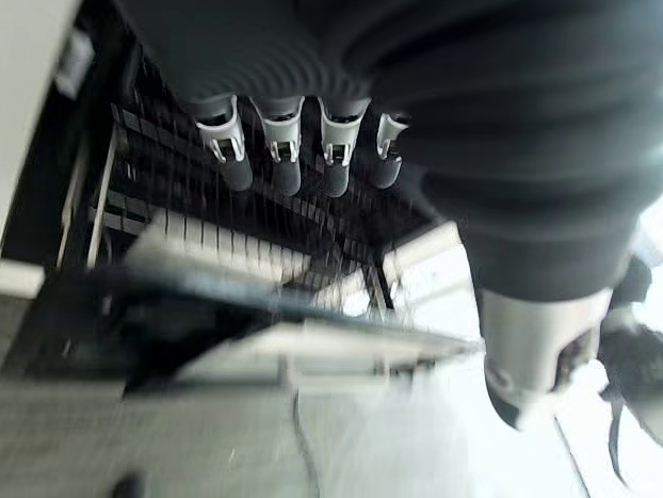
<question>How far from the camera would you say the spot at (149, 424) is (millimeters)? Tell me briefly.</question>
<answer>The distance between the lens and the spot at (149, 424) is 661 mm.</answer>
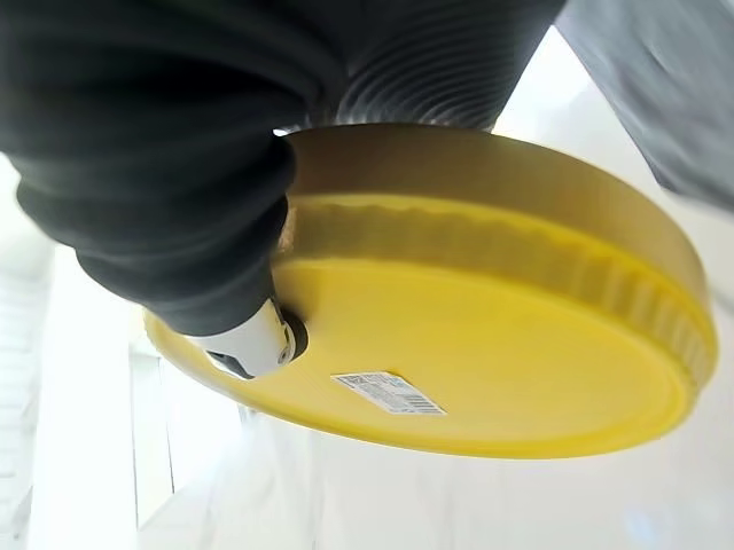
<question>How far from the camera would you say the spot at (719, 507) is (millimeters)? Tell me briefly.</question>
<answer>The distance between the lens and the spot at (719, 507) is 481 mm.</answer>
